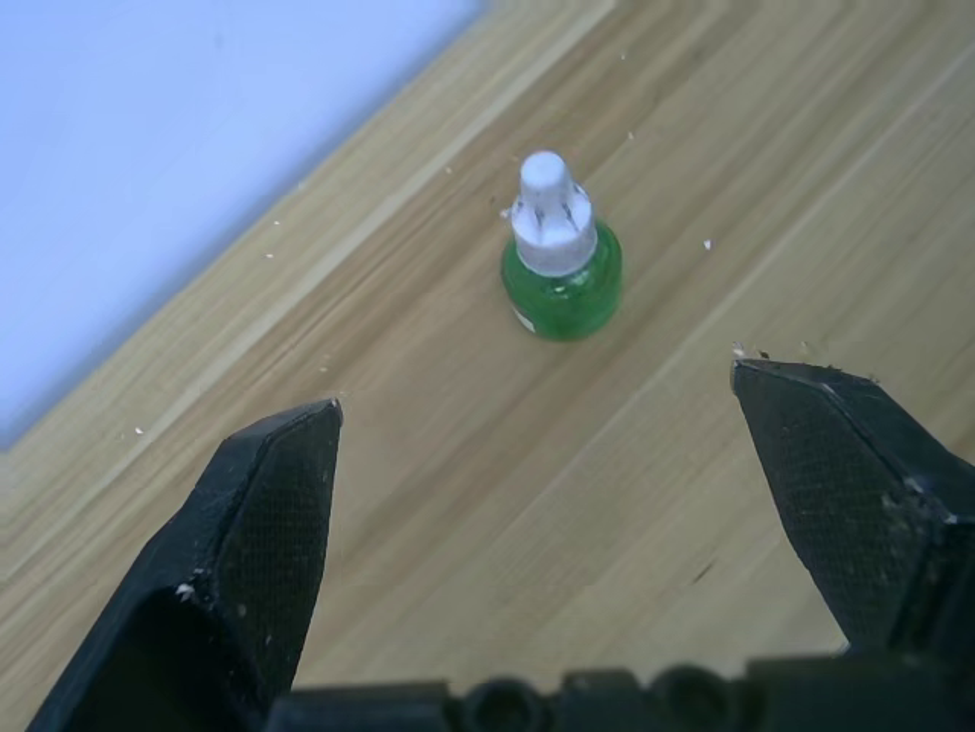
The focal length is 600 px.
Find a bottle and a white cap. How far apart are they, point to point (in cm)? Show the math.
Bottle: pixel (564, 255), depth: about 19.2 cm
White cap: pixel (553, 221), depth: about 18.4 cm
Gap across the image: about 1.0 cm
Depth gap = 19.2 - 18.4 = 0.8 cm
Straight-line distance = sqrt(gap across the image^2 + depth gap^2) = sqrt(1.0^2 + 0.8^2) = 1.3 cm
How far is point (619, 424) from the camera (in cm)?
22.6
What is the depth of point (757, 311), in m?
0.230
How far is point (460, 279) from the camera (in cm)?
26.5
